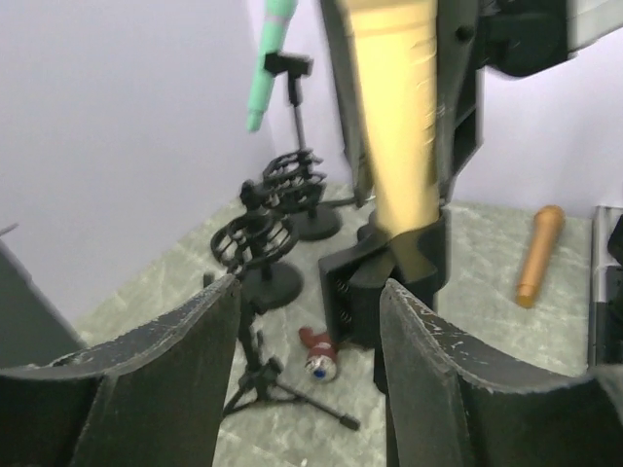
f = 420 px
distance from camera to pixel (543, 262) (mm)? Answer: 612 millimetres
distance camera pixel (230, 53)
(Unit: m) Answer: 0.877 metres
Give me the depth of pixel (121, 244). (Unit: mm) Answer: 733 millimetres
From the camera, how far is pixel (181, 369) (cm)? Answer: 9.0 centimetres
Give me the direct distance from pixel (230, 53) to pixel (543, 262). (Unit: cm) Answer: 71.3 centimetres
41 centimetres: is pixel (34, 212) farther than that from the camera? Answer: yep
